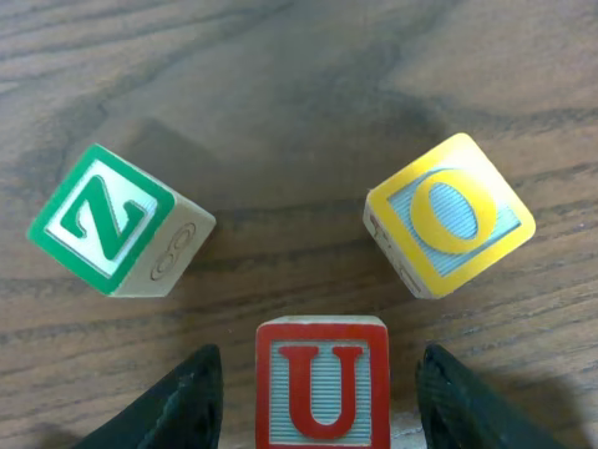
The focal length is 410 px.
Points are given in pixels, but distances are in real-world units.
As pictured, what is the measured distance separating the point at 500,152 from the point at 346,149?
4.7 centimetres

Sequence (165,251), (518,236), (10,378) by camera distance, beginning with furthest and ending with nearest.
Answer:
(10,378)
(165,251)
(518,236)

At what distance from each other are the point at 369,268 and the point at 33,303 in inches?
4.26

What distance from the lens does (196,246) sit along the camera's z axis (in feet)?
0.41

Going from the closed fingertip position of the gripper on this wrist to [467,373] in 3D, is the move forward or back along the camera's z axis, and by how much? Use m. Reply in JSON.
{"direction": "back", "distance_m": 0.020}

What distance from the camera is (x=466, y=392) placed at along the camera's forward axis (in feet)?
0.22

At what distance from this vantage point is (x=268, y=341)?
0.304ft

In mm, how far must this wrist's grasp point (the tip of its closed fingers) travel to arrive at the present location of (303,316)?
24

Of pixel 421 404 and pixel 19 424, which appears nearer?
pixel 421 404

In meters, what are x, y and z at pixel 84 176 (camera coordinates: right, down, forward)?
(-0.055, -0.012, 0.105)

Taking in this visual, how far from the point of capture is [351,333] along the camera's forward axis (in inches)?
3.61

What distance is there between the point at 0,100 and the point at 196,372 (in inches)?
5.23

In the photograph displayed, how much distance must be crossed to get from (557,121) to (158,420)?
0.436 feet

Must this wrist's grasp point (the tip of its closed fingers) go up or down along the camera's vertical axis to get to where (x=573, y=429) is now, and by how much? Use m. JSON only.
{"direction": "down", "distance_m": 0.023}

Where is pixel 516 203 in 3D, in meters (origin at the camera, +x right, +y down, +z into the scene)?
(0.050, -0.005, 0.090)

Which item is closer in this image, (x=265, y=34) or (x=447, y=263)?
(x=447, y=263)

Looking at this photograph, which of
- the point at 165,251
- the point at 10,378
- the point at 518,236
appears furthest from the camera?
the point at 10,378

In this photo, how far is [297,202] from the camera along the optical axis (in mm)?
128

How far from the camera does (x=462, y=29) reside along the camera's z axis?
130 millimetres

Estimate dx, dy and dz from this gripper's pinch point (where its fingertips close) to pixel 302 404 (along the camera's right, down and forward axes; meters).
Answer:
(-0.003, 0.006, -0.006)

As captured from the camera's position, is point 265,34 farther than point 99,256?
Yes

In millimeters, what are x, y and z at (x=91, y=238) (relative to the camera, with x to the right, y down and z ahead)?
(-51, 4, 102)

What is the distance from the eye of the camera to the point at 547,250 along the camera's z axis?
11.6 centimetres

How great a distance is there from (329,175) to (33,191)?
101mm

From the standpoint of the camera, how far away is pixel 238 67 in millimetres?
138

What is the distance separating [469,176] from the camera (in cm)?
9.3

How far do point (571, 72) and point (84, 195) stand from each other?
0.15m
